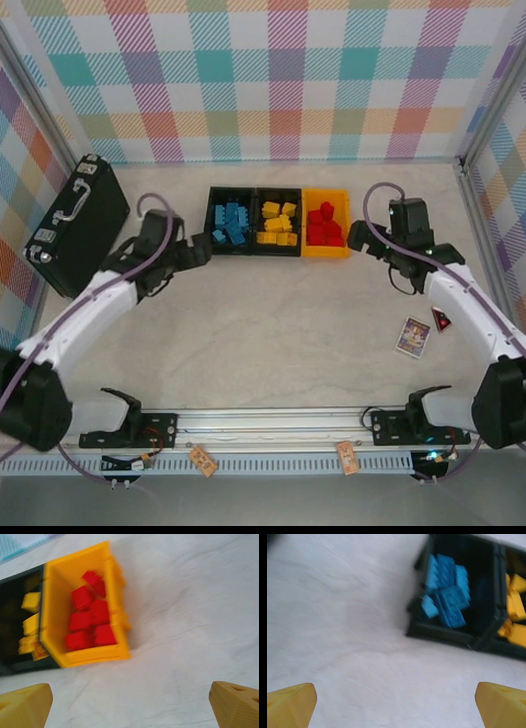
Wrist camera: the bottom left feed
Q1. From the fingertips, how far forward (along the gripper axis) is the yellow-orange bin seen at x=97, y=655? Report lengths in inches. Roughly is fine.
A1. Roughly 5in.

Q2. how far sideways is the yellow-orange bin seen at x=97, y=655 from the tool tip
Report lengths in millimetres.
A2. 48mm left.

